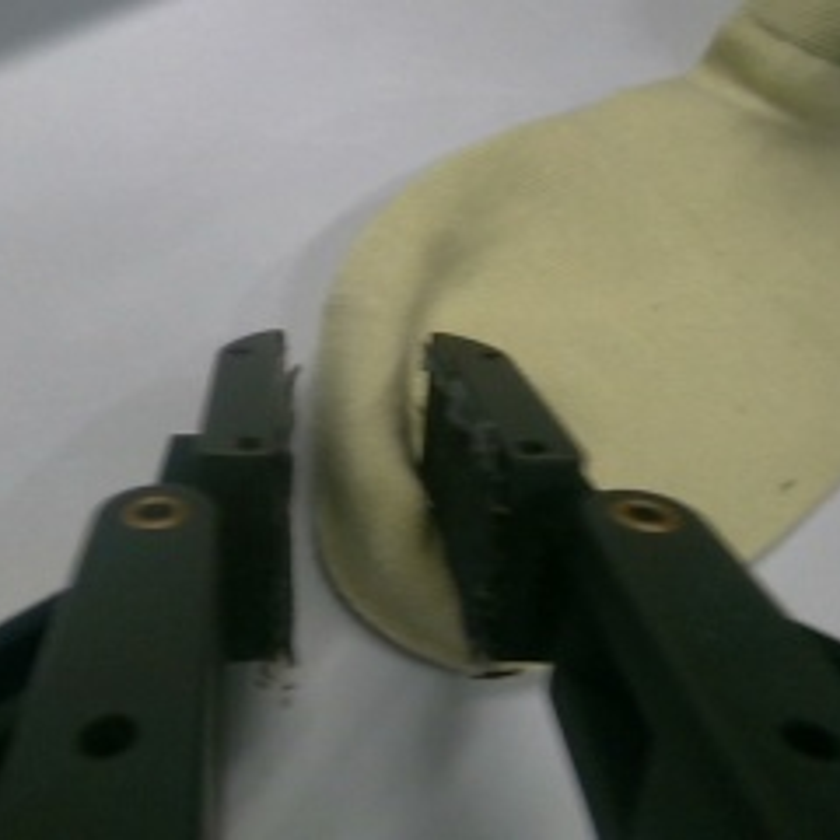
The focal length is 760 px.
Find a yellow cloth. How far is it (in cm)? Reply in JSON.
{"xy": [743, 250], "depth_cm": 13.7}
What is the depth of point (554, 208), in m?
0.127
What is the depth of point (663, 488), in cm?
10.9
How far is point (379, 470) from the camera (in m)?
0.093
